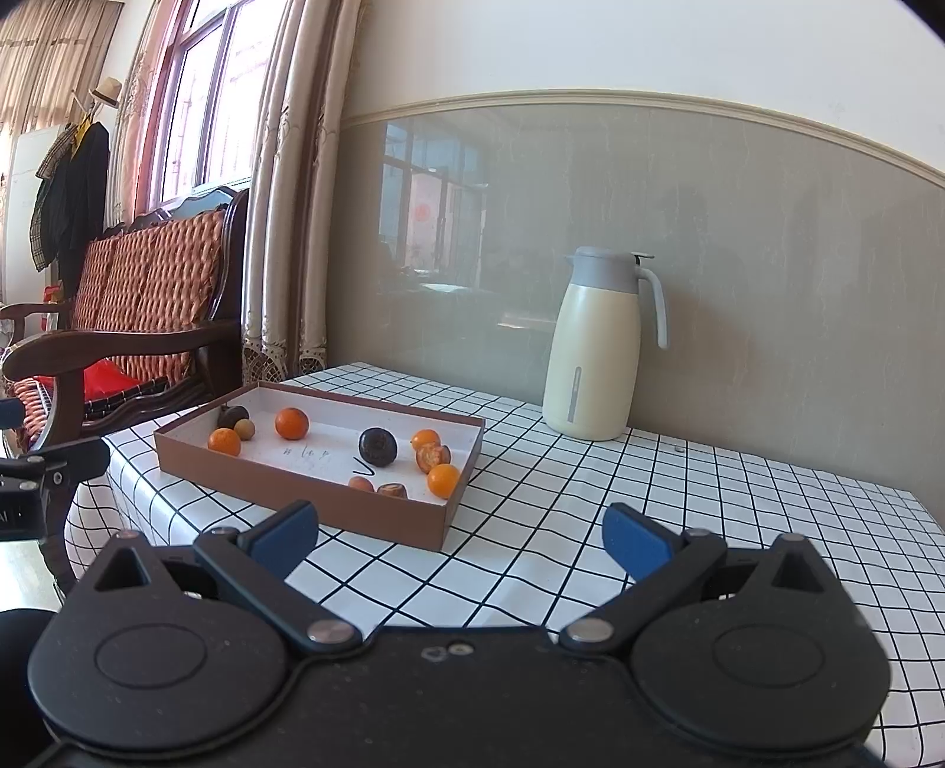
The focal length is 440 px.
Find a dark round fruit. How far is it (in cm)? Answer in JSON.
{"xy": [375, 446], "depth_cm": 47.9}
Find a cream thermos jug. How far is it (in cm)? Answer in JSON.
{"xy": [595, 348], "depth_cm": 58.3}
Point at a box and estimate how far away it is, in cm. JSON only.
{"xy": [273, 470], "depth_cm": 36.6}
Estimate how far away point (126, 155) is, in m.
1.365
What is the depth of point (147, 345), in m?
0.726
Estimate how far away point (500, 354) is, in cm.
80.0
